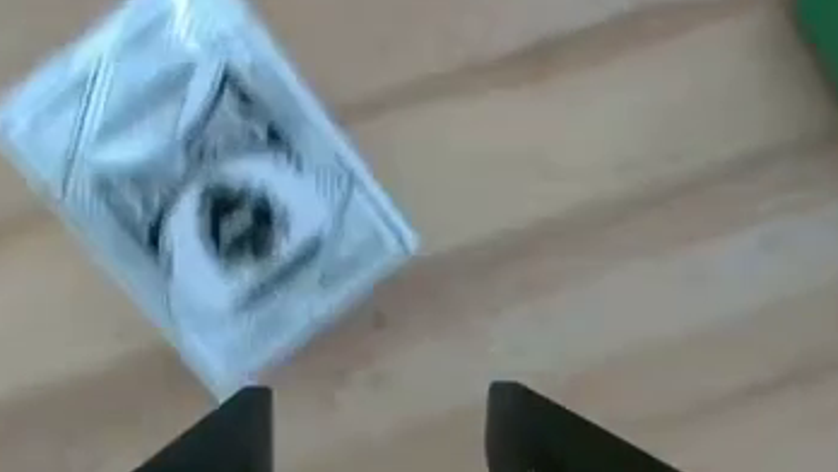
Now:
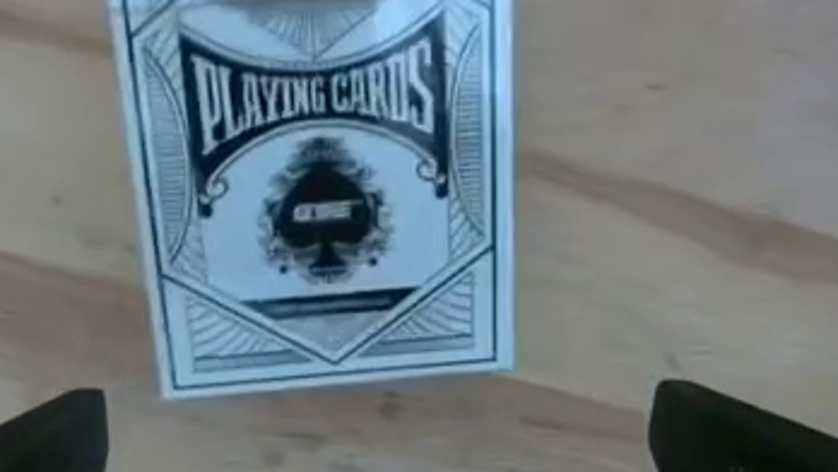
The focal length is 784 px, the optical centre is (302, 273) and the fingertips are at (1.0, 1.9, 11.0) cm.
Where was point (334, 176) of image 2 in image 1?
[226, 200]
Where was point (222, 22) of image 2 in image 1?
[110, 150]
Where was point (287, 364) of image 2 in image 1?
[283, 332]
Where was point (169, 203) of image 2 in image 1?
[146, 283]
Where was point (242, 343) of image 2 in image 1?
[245, 335]
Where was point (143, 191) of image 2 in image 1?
[127, 286]
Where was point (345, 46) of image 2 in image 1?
[186, 118]
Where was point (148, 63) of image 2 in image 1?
[81, 207]
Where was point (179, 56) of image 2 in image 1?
[96, 190]
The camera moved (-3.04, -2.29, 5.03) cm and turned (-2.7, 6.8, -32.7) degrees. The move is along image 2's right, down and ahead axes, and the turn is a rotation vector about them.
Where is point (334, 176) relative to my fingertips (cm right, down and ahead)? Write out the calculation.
In image 1: (226, 200)
Lens distortion: small
With the camera's turn undone = (226, 200) rotated by (2.7, -6.8, 32.7) degrees = (198, 107)
Shift in x = 198 - 334 = -136 px
Pixels from centre = 198 - 302 = -104 px
Depth = (focal length · move right - pixels from centre · move ahead) / shift = (784 · (-3.04) - (-104) · 5.03) / (-136) = (-2383.36 - (-523.12)) / (-136) = -1860.24 / (-136) = 13.7 cm
Right of the camera = (x - centre x) · depth / focal length = (334 - 302) · 13.7 / 784 = 0.6 cm
Down from the camera = (y - centre y) · depth / focal length = (176 - 273) · 13.7 / 784 = -1.7 cm
Offset = (right, down, depth) - fingertips = (0.6, -1.7, 13.7) - (1.0, 1.9, 11.0) = (-0.4, -3.6, 2.7) cm
Between the fingers? no
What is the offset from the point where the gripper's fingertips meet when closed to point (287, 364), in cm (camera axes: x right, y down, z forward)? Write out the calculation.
In image 1: (283, 332)
Lens distortion: small
With the camera's turn undone = (283, 332) rotated by (2.7, -6.8, 32.7) degrees = (175, 252)
Shift in x = 175 - 287 = -112 px
Pixels from centre = 175 - 302 = -127 px
Depth = (focal length · move right - pixels from centre · move ahead) / shift = (784 · (-3.04) - (-127) · 5.03) / (-112) = (-2383.36 - (-638.81)) / (-112) = -1744.55 / (-112) = 15.6 cm
Right of the camera = (x - centre x) · depth / focal length = (287 - 302) · 15.6 / 784 = -0.3 cm
Down from the camera = (y - centre y) · depth / focal length = (364 - 273) · 15.6 / 784 = 1.8 cm
Offset = (right, down, depth) - fingertips = (-0.3, 1.8, 15.6) - (1.0, 1.9, 11.0) = (-1.3, -0.1, 4.6) cm
Between the fingers? no
